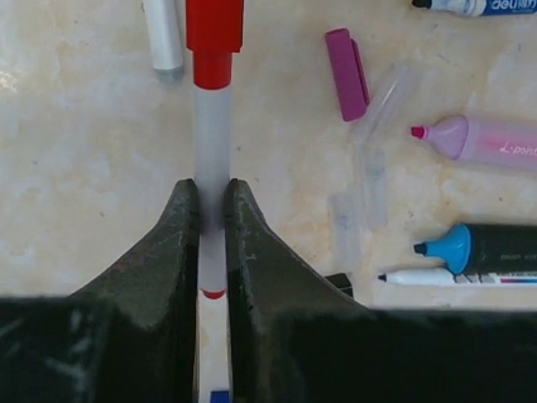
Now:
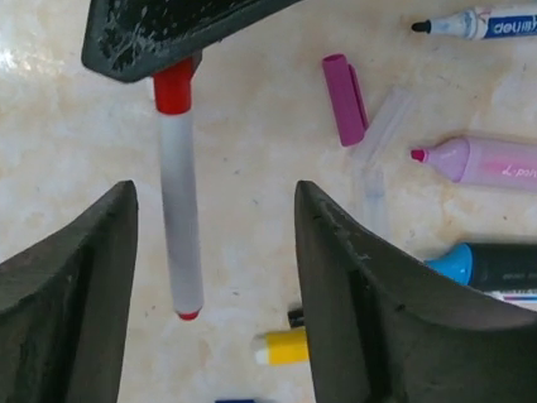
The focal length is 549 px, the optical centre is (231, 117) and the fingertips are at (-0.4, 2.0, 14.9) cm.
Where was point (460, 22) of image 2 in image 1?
out of view
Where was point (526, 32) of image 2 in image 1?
[522, 9]
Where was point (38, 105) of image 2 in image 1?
[38, 74]
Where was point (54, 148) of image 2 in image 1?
[54, 120]
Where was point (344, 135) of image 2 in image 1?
[345, 111]
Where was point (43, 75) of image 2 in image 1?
[45, 43]
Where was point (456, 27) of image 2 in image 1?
[456, 2]
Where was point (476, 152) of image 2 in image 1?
[475, 129]
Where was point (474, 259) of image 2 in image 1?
[472, 240]
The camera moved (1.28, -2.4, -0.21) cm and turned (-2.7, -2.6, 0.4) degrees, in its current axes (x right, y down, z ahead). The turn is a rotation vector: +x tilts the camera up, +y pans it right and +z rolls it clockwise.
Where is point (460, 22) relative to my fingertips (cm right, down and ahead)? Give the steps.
In image 1: out of view, so can't triangulate
Depth ≈ 23.8 cm
Right of the camera = (x - centre x) × depth / focal length = (460 - 231) × 23.8 / 549 = 9.9 cm
Down from the camera = (y - centre y) × depth / focal length = (22 - 117) × 23.8 / 549 = -4.1 cm
Offset = (right, down, depth) - fingertips = (9.9, -4.1, 23.8) - (-0.4, 2.0, 14.9) = (10.3, -6.1, 8.9) cm
Would the fingertips close on that exact spot? no
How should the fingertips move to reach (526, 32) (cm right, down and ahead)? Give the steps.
In image 1: (522, 9)
Lens distortion: small
Without the rotation = (522, 9) rotated by (2.7, 2.6, -0.4) degrees = (557, -24)
Parallax in y = -24 - 32 = -56 px
Pixels from centre = -24 - 117 = -141 px
Depth = (focal length × move down - pixels from centre × move ahead) / parallax = (549 × (-2.4) - (-141) × (-0.21)) / (-56) = (-1317.6 - 29.61) / (-56) = -1347.21 / (-56) = 24.1 cm
Right of the camera ≈ 13.1 cm
Down from the camera ≈ -3.8 cm
Offset = (right, down, depth) - fingertips = (13.1, -3.8, 24.1) - (-0.4, 2.0, 14.9) = (13.5, -5.8, 9.2) cm
Would the fingertips close on that exact spot? no
